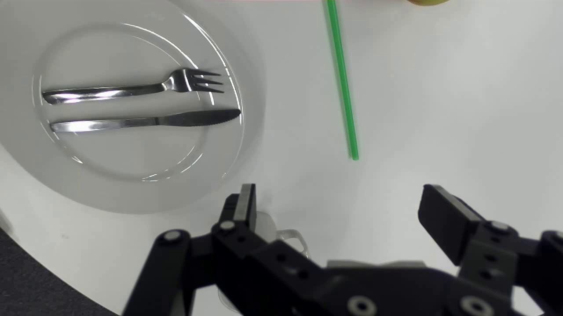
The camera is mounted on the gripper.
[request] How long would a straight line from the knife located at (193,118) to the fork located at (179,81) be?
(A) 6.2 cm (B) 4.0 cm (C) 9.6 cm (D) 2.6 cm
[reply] (B) 4.0 cm
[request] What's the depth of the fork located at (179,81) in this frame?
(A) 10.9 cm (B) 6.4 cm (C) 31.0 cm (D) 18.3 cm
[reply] (C) 31.0 cm
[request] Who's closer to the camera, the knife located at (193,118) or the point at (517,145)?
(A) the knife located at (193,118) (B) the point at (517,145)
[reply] (A) the knife located at (193,118)
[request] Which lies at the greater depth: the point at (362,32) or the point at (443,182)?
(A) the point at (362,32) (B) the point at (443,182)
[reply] (B) the point at (443,182)
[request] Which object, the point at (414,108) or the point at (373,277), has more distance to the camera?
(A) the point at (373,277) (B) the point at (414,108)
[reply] (B) the point at (414,108)
